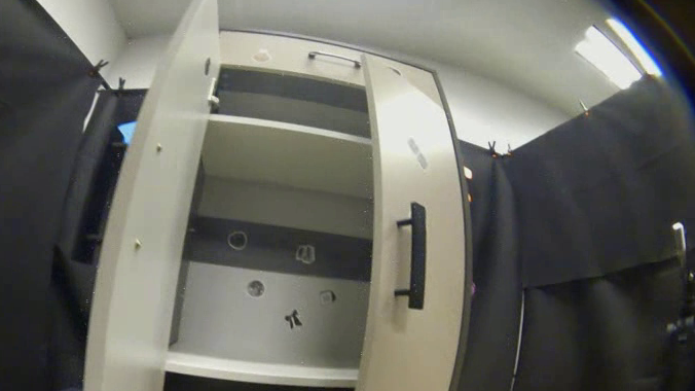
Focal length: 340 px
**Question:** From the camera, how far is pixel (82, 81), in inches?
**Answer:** 33.9 in.

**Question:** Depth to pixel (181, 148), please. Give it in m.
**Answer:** 0.316 m.

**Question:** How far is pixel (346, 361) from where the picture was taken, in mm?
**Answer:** 668 mm.

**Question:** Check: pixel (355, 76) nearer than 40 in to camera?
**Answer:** Yep.

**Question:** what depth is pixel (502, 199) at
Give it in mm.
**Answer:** 1285 mm.

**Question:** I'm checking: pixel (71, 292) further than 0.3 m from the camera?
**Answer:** Yep.

